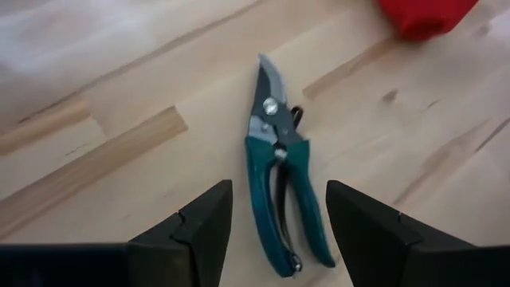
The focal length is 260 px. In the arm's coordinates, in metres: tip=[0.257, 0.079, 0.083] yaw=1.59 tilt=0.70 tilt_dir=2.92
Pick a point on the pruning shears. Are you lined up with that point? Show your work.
Pruning shears: at (280, 179)
Going straight down, the gripper lands at: (253, 206)
Gap right in the picture ≈ 0.021 m
Gap up in the picture ≈ 0.020 m
Picture right, in the arm's axes = (cos(yaw), sin(yaw)) = (cos(1.59), sin(1.59)) = (-0.019, 1.000)
Picture up, in the arm's axes = (-sin(yaw), cos(yaw)) = (-1.000, -0.019)
Move = gap right × picture right + gap up × picture up = 0.021 × (-0.019, 1.000) + 0.020 × (-1.000, -0.019) = (-0.020, 0.021) m
Goal = tip + move = (0.257, 0.079) + (-0.020, 0.021) = (0.237, 0.100) m
Length of the move = √((-0.020)² + 0.021²) = 0.029 m
Lined up (within 0.02 m)? 0.029 ≥ 0.02, so no
